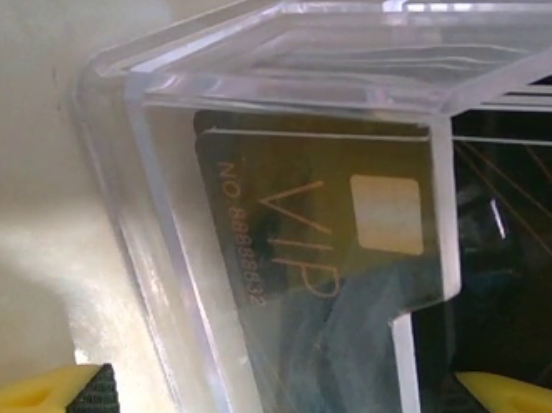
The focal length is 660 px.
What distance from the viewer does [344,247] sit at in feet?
0.260

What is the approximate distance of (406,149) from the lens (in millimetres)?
68

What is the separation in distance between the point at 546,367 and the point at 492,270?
0.016 m

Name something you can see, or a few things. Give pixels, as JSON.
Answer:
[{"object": "clear plastic box", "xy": [304, 307]}]

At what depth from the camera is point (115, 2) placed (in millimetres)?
85

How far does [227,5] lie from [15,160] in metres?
0.037

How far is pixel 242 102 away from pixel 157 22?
0.065 ft

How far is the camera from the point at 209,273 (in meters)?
0.105

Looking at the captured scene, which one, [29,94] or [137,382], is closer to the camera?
[29,94]

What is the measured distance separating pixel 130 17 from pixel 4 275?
0.038 metres

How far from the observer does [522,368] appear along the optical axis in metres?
0.083

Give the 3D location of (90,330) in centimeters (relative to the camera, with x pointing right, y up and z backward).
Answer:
(-2.8, -1.8, -9.9)

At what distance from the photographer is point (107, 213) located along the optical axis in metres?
0.094

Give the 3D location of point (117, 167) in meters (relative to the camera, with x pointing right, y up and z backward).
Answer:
(-0.022, 0.006, -0.093)

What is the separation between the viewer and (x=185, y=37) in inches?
3.65

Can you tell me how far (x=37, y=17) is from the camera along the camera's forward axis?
3.12 inches

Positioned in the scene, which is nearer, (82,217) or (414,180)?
(414,180)
